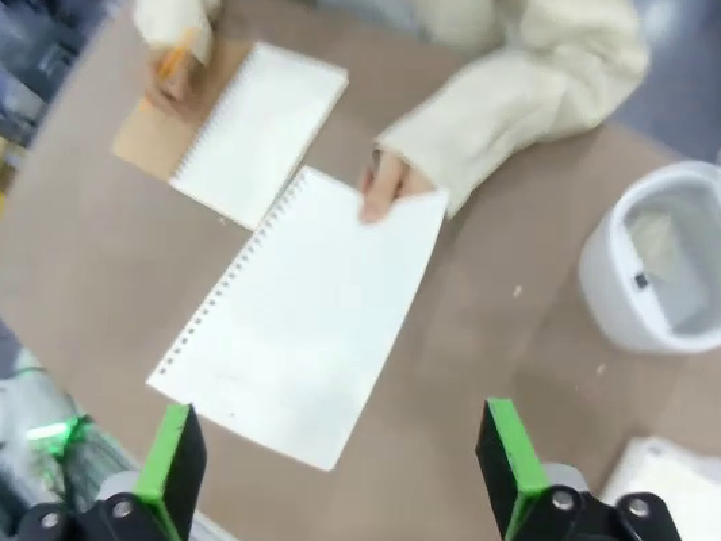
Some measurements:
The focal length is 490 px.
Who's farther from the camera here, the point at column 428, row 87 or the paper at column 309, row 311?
the point at column 428, row 87

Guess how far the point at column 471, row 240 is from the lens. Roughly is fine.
0.46 metres

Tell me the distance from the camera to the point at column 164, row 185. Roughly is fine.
0.57 metres

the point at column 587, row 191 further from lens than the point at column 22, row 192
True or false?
false

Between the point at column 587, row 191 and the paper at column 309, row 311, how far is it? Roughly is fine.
0.30 metres

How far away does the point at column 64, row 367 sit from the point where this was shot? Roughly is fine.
0.57 metres

